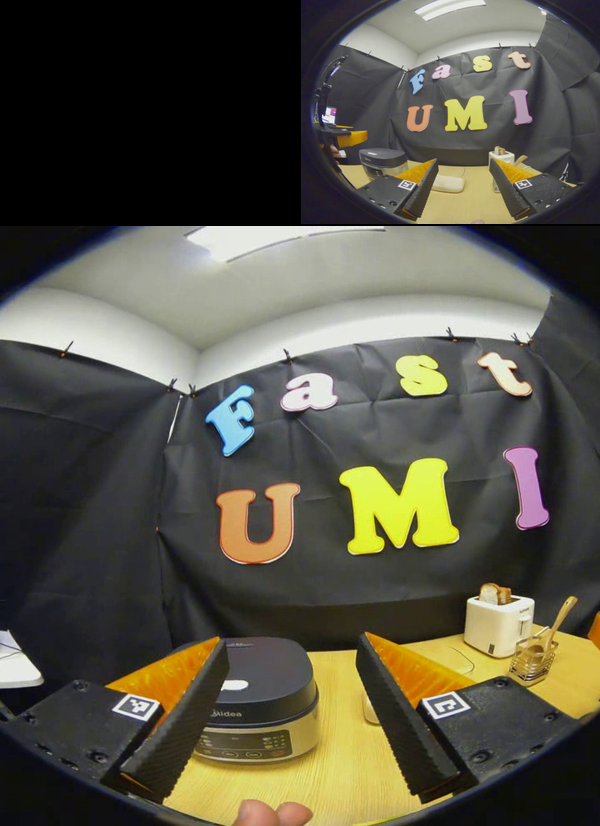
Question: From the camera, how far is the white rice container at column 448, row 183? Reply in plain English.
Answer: It's roughly 39 centimetres from the lens.

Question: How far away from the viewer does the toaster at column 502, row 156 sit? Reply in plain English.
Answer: 49 centimetres or so.

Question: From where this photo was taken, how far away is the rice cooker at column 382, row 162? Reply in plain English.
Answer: 32 centimetres, roughly.

